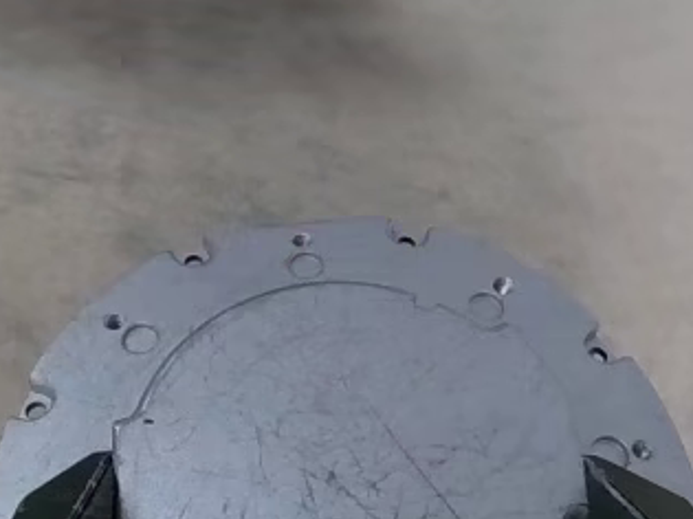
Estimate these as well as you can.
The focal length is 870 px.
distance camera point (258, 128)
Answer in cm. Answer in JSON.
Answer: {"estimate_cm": 21.4}
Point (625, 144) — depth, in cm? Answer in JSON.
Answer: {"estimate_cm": 23.3}
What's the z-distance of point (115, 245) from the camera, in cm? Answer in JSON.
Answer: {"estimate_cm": 18.3}
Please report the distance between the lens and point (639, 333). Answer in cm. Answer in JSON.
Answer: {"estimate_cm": 18.9}
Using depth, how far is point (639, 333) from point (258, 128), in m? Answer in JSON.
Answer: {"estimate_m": 0.098}
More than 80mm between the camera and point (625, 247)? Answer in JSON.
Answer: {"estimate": true}
